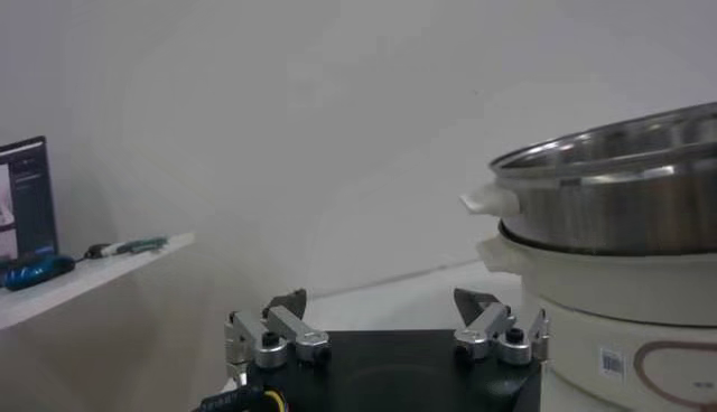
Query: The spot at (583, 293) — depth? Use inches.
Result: ~12.0 in
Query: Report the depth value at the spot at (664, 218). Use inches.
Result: ~9.8 in
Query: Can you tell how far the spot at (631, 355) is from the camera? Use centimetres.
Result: ~28.5 cm
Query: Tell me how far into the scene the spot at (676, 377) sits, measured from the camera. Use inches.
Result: ~10.5 in
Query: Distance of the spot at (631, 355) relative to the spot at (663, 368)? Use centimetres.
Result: ~2.0 cm
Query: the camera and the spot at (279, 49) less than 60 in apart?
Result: Yes
